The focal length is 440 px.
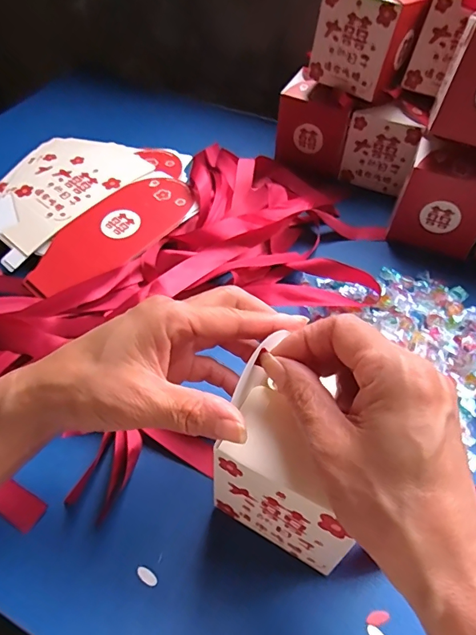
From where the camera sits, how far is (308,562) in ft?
0.825

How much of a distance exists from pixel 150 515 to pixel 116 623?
0.059 m

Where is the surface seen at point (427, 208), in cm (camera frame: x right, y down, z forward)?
(18.2, -10.5, 42.2)

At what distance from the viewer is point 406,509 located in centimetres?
15.6

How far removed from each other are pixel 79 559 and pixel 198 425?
0.135m

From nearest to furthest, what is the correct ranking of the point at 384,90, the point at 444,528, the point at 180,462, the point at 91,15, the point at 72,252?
the point at 444,528 < the point at 180,462 < the point at 72,252 < the point at 384,90 < the point at 91,15

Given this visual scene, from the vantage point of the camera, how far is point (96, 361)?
20.6 cm

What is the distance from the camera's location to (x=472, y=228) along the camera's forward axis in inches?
16.45

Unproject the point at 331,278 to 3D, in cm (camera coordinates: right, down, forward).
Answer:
(8.8, -3.6, 41.3)

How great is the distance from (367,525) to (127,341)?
0.422ft

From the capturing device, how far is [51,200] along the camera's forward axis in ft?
1.389

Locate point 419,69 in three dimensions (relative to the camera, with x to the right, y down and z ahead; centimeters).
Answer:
(18.5, -25.2, 44.5)

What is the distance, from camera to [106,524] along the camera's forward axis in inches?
10.66

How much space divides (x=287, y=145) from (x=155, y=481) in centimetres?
40.6

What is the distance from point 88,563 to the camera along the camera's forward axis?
25.8 centimetres

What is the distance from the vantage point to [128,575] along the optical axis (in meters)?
0.254

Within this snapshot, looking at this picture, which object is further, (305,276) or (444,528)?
(305,276)

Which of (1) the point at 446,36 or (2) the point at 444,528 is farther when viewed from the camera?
(1) the point at 446,36

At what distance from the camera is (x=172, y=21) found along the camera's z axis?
62.1cm

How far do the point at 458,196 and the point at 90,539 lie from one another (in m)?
0.406

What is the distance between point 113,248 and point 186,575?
268mm

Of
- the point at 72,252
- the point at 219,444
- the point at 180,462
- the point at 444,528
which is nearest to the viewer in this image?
the point at 444,528

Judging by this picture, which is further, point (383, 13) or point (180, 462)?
point (383, 13)
